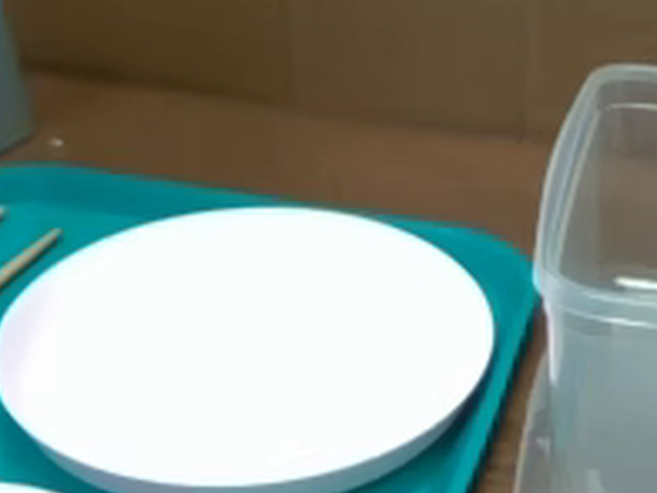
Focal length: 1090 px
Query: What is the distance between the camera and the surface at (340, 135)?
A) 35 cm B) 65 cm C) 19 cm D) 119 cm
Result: B
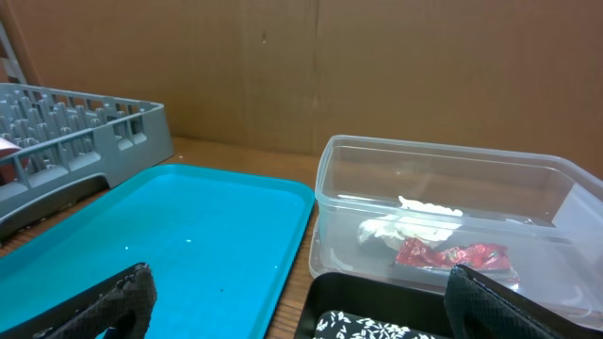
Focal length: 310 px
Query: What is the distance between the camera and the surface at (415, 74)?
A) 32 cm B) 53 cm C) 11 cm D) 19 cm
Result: B
